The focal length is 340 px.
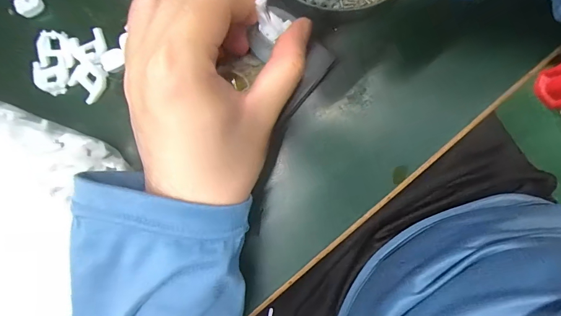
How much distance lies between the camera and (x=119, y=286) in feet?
0.593

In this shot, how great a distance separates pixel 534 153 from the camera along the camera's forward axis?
99.4 cm

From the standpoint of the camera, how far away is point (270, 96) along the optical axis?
17.2 centimetres

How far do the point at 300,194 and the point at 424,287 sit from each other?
137 millimetres

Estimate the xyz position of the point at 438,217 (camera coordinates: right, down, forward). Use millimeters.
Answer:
(172, 65, 376)

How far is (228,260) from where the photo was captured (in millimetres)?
174

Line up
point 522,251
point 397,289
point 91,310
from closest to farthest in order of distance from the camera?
point 91,310 < point 522,251 < point 397,289

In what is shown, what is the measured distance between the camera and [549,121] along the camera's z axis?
965mm

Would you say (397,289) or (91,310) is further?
(397,289)

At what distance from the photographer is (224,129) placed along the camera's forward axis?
0.156 m

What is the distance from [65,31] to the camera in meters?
0.232

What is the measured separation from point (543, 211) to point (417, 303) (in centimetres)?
17.2

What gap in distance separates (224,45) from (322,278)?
12.43 inches

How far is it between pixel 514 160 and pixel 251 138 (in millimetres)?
347

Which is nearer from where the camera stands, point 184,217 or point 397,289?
point 184,217

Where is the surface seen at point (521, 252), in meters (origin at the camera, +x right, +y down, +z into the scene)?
(0.197, 0.077, 0.281)

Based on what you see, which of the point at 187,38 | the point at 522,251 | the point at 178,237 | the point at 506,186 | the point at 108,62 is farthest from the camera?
the point at 506,186

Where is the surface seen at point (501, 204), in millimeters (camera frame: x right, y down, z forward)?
(241, 50, 375)

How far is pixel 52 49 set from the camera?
231 millimetres

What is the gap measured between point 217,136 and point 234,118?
0.013m

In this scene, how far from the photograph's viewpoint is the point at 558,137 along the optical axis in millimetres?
969

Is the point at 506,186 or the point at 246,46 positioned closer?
the point at 246,46

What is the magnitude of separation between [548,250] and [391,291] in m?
0.133
